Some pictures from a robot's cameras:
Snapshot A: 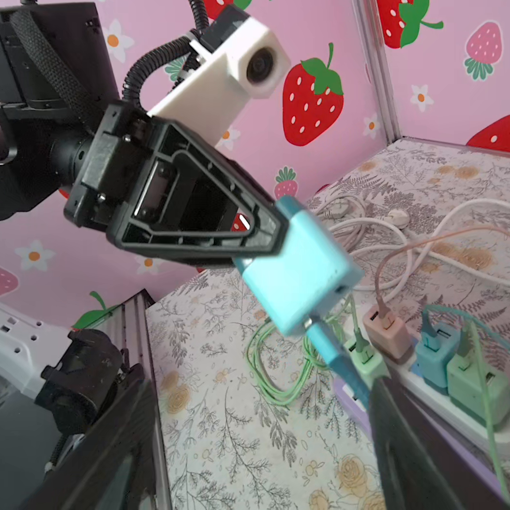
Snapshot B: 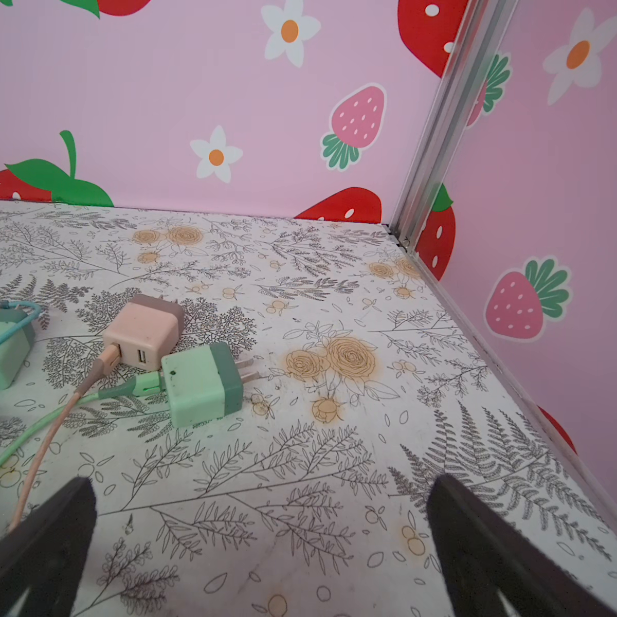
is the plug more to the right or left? Left
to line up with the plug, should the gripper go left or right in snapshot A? Right
